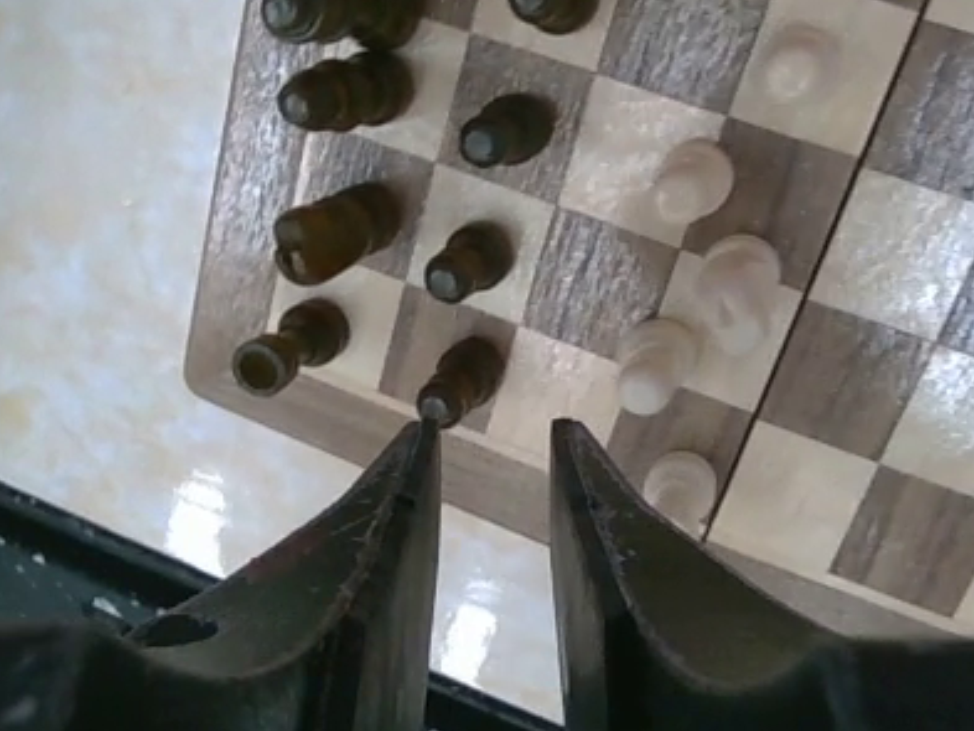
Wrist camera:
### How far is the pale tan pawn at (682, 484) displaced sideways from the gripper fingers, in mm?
right 41

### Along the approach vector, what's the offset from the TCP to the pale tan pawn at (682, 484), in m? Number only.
0.031

